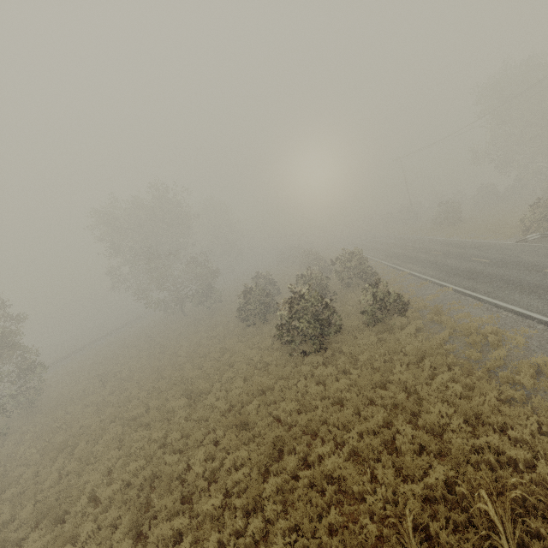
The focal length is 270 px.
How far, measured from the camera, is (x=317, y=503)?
23.0 ft

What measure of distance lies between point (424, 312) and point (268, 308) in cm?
1285

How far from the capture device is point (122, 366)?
2531 centimetres

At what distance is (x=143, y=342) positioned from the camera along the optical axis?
3244 cm

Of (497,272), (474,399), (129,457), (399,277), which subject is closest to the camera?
(474,399)

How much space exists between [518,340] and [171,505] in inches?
506

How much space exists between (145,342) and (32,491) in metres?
19.5

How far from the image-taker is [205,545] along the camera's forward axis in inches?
269

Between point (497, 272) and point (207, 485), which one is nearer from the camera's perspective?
point (207, 485)

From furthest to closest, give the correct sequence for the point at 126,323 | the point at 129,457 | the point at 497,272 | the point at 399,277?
the point at 126,323
the point at 399,277
the point at 497,272
the point at 129,457

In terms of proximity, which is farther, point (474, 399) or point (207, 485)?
point (207, 485)

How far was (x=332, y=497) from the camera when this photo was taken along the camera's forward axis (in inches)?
283

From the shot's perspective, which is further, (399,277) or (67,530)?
(399,277)

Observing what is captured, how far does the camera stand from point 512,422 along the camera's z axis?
23.3 feet

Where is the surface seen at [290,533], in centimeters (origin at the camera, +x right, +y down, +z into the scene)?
(41, 641, 676)

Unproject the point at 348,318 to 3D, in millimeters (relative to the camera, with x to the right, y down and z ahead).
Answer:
(4883, 2963, 18062)

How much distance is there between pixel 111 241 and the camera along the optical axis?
3123cm

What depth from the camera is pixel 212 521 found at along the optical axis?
7.73m

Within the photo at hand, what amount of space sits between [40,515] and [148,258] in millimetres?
22104

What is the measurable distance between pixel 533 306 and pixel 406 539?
36.9 ft

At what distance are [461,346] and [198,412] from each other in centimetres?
1178
